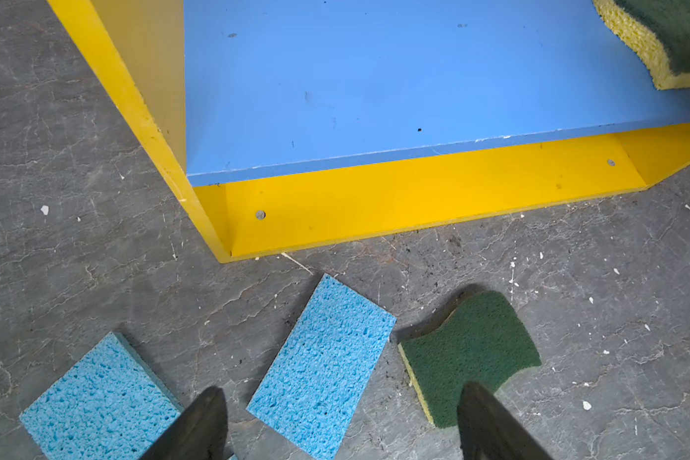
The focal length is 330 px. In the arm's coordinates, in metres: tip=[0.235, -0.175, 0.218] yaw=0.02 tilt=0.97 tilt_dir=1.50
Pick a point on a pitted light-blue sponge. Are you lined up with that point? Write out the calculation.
Pitted light-blue sponge: at (310, 391)
Spot straight below the gripper: (312, 410)
Gap right in the picture: about -0.002 m
Gap up in the picture: about 0.012 m
Picture right, in the arm's axes = (cos(yaw), sin(yaw)) = (cos(0.02), sin(0.02)) = (1.000, 0.020)
Picture up, in the arm's axes = (-sin(yaw), cos(yaw)) = (-0.020, 1.000)
Move = gap right * picture right + gap up * picture up = -0.002 * (1.000, 0.020) + 0.012 * (-0.020, 1.000) = (-0.002, 0.012) m
Goal = tip + move = (0.235, -0.175) + (-0.002, 0.012) = (0.233, -0.163) m
Length of the move = sqrt((-0.002)^2 + 0.012^2) = 0.012 m
Lined up (within 0.02 m)? 0.012 < 0.02, so yes
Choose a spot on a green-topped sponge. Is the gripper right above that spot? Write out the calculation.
Green-topped sponge: at (478, 348)
Spot straight below the gripper: (312, 410)
Gap right in the picture: about 0.141 m
Gap up in the picture: about 0.044 m
Picture right, in the arm's axes = (cos(yaw), sin(yaw)) = (cos(0.02), sin(0.02)) = (1.000, 0.020)
Picture up, in the arm's axes = (-sin(yaw), cos(yaw)) = (-0.020, 1.000)
Move = gap right * picture right + gap up * picture up = 0.141 * (1.000, 0.020) + 0.044 * (-0.020, 1.000) = (0.140, 0.047) m
Goal = tip + move = (0.235, -0.175) + (0.140, 0.047) = (0.375, -0.128) m
Length of the move = sqrt(0.140^2 + 0.047^2) = 0.148 m
Lined up (within 0.02 m)? 0.148 >= 0.02, so no
